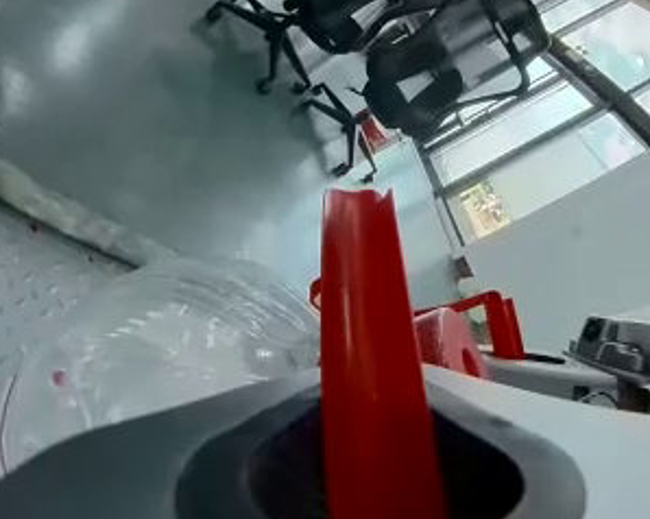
nearer the camera, the red bar at pixel 376,371 or point 297,175:
The red bar at pixel 376,371
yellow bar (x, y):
Not in this picture
